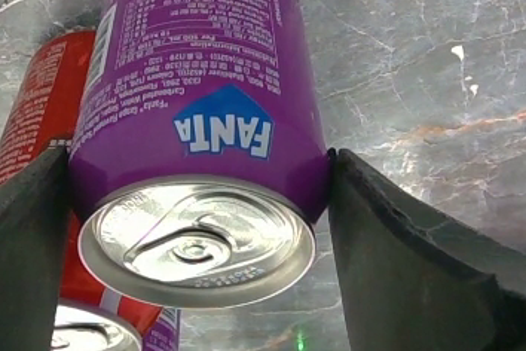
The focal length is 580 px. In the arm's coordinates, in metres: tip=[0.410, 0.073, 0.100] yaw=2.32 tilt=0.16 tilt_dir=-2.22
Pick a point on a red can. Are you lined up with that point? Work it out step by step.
Red can: at (100, 327)
Where the gripper would land: (200, 168)
Gap right in the picture: about -0.027 m
Gap up in the picture: about -0.041 m
Picture right, in the arm's axes = (cos(yaw), sin(yaw)) = (cos(2.32), sin(2.32)) = (-0.681, 0.732)
Picture up, in the arm's axes = (-sin(yaw), cos(yaw)) = (-0.732, -0.681)
Move = gap right * picture right + gap up * picture up = -0.027 * (-0.681, 0.732) + (-0.041) * (-0.732, -0.681) = (0.048, 0.008) m
Target = tip + move = (0.410, 0.073) + (0.048, 0.008) = (0.458, 0.081) m
Length of the move = sqrt(0.048^2 + 0.008^2) = 0.049 m
Lined up (within 0.02 m)? 0.049 >= 0.02, so no
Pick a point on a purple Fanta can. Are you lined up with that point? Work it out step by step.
Purple Fanta can: at (199, 167)
Where the gripper would land: (200, 168)
Gap right in the picture: about 0.000 m
Gap up in the picture: about 0.025 m
Picture right, in the arm's axes = (cos(yaw), sin(yaw)) = (cos(2.32), sin(2.32)) = (-0.681, 0.732)
Picture up, in the arm's axes = (-sin(yaw), cos(yaw)) = (-0.732, -0.681)
Move = gap right * picture right + gap up * picture up = 0.000 * (-0.681, 0.732) + 0.025 * (-0.732, -0.681) = (-0.018, -0.017) m
Target = tip + move = (0.410, 0.073) + (-0.018, -0.017) = (0.392, 0.056) m
Length of the move = sqrt((-0.018)^2 + (-0.017)^2) = 0.025 m
Lined up (within 0.02 m)? 0.025 >= 0.02, so no
